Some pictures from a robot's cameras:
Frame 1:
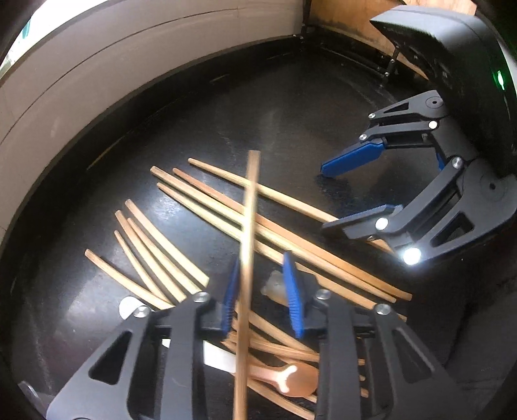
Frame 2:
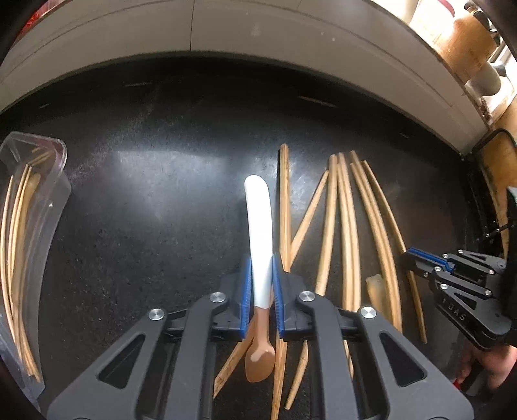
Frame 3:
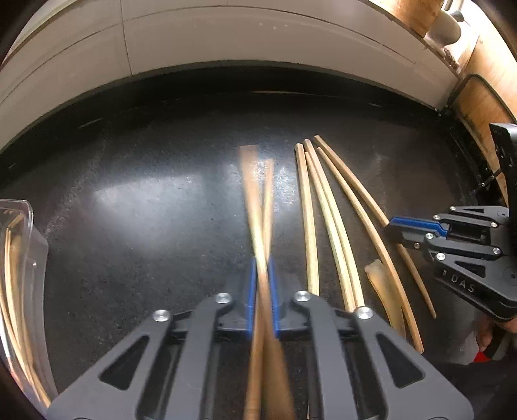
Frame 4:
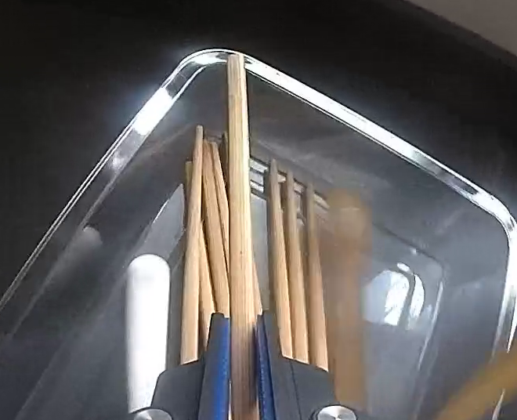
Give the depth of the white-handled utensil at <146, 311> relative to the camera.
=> Approximately 0.20 m.
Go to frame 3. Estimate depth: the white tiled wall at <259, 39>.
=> The white tiled wall at <259, 39> sits about 0.17 m away.
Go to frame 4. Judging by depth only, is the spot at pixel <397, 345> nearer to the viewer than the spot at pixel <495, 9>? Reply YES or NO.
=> YES.
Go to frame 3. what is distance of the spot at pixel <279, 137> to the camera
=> Around 0.19 m.
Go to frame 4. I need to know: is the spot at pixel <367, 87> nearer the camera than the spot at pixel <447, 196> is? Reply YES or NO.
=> NO.
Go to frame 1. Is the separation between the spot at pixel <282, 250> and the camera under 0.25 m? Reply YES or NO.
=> YES.
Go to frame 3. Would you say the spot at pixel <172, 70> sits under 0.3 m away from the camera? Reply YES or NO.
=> YES.
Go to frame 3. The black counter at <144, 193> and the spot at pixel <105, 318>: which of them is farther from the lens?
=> The black counter at <144, 193> is deeper.
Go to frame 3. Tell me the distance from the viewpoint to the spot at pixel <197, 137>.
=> Its depth is about 0.18 m.
